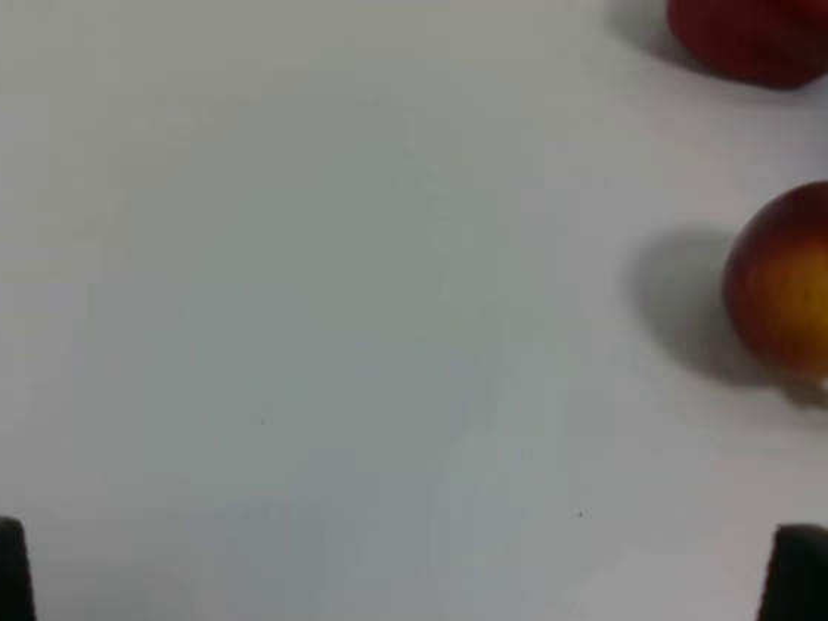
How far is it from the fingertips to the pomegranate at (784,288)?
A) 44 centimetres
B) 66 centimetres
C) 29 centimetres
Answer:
C) 29 centimetres
